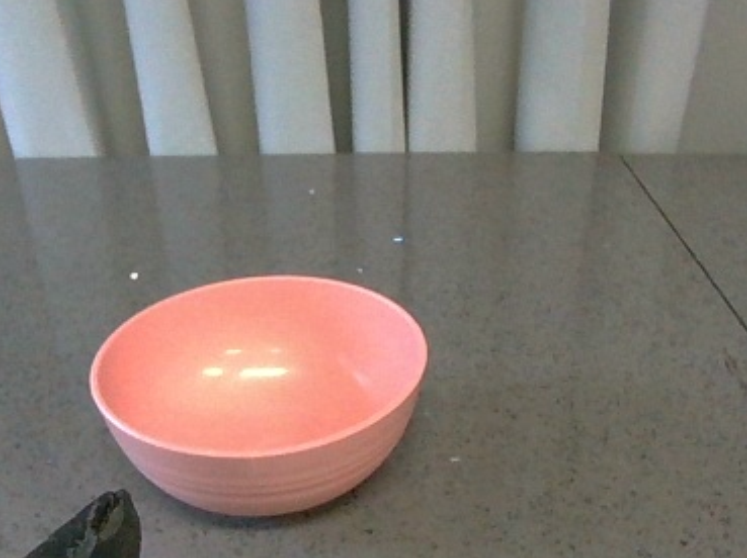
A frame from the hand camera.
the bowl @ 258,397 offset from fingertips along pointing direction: 0.236 metres
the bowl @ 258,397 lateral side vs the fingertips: left
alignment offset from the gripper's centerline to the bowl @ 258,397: left: 0.063 metres, then down: 0.149 metres
